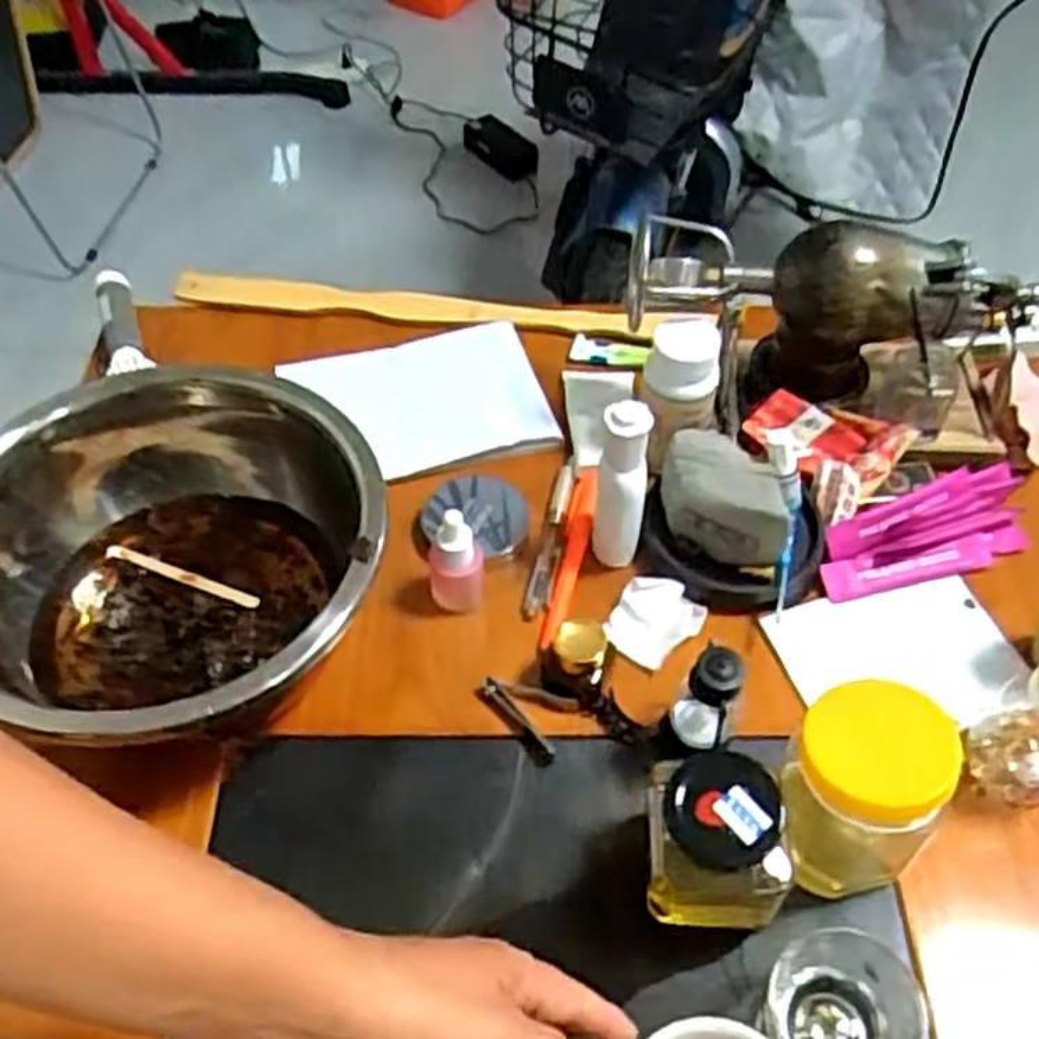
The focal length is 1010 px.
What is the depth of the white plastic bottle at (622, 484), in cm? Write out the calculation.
Edge pixels: (630, 399), (614, 569)
Actual size ≈ 10.7 cm
Size in the image = sqrt((630 - 614)^2 + (569 - 399)^2) = 171 px
Depth = focal length * actual size / size in the image = 1010 * 10.7 / 171 = 63.2 cm
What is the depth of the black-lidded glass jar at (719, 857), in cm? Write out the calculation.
Edge pixels: (719, 748), (719, 928)
Actual size ≈ 9.1 cm
Size in the image = 928 - 748 = 180 px
Depth = focal length * actual size / size in the image = 1010 * 9.1 / 180 = 51.1 cm
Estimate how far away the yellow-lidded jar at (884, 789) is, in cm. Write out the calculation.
Edge pixels: (866, 679), (866, 891)
Actual size ≈ 10.7 cm
Size in the image = 891 - 679 = 212 px
Depth = focal length * actual size / size in the image = 1010 * 10.7 / 212 = 51.0 cm
